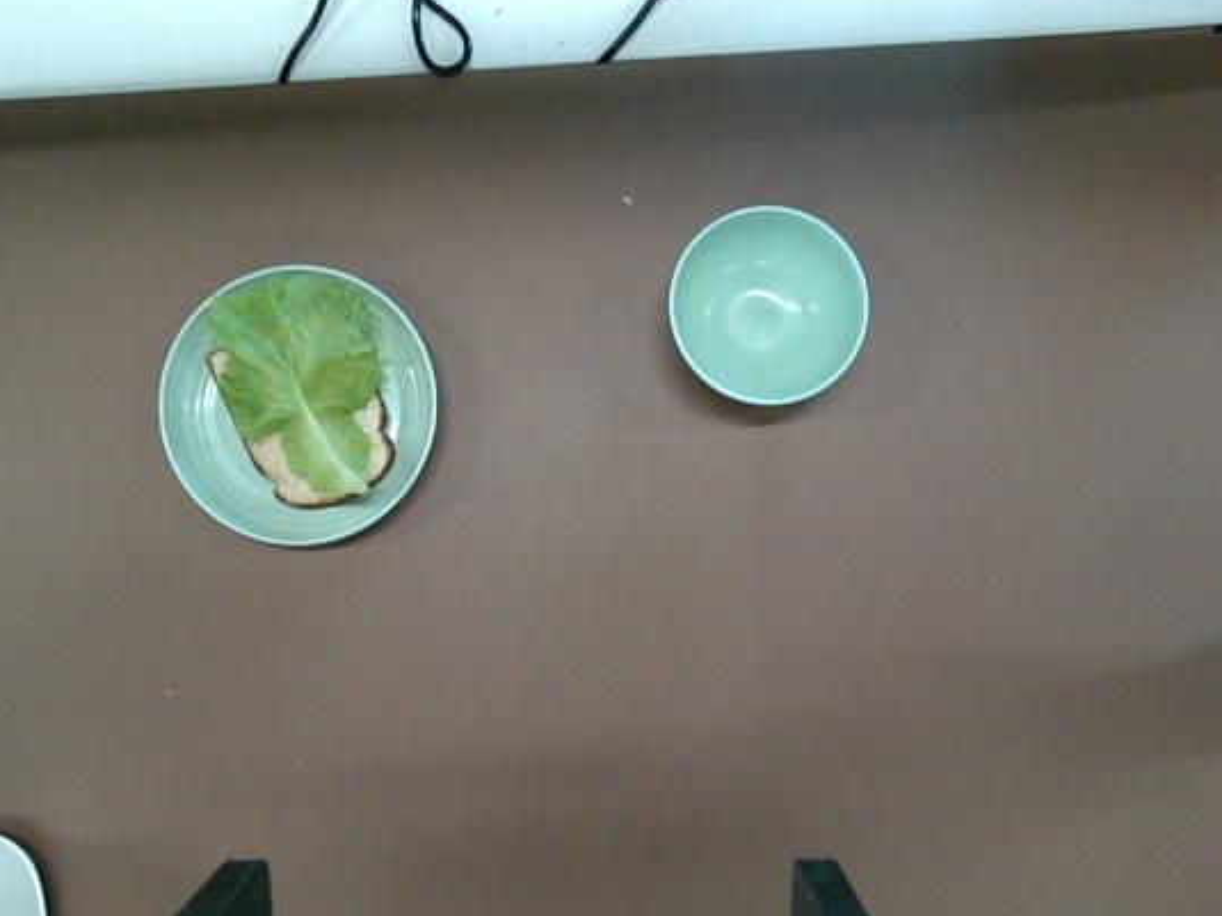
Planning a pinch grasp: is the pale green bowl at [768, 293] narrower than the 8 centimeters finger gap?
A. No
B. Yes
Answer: A
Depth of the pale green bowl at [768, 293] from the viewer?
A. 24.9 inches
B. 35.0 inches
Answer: A
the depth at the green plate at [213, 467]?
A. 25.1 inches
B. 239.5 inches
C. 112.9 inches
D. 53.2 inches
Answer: A
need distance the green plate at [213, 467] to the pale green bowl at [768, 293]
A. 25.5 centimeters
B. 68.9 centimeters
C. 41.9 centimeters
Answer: C
